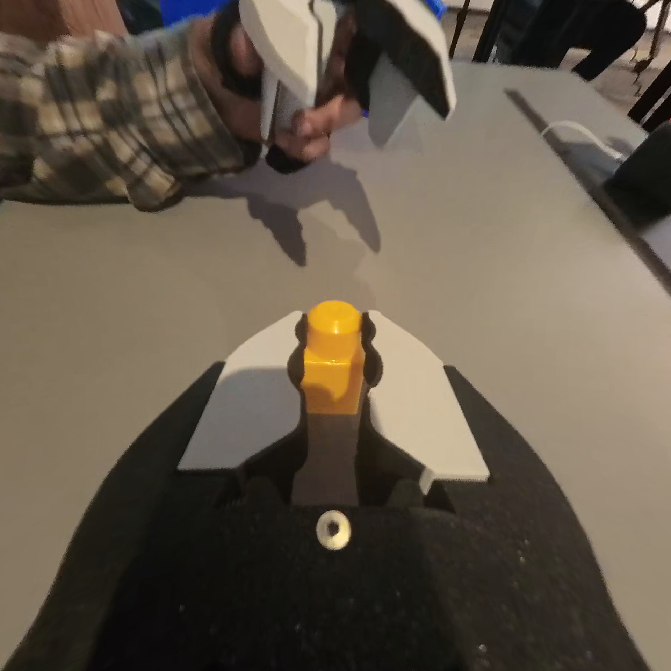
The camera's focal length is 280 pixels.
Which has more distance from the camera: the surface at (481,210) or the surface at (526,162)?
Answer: The surface at (526,162).
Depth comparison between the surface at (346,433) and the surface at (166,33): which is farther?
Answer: The surface at (166,33).
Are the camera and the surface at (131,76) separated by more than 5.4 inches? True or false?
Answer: True.
